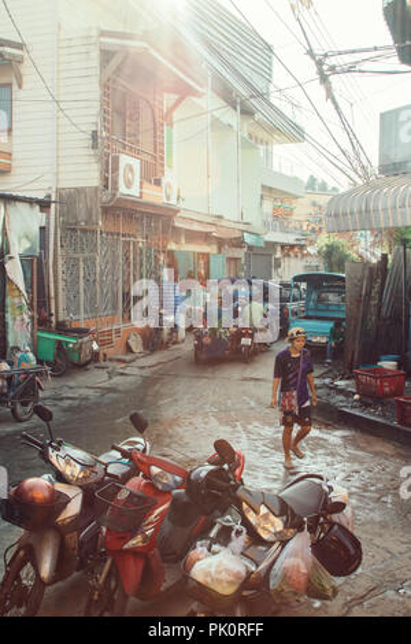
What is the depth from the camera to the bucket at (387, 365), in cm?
1110.9
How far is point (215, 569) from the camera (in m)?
3.586
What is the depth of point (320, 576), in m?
3.992
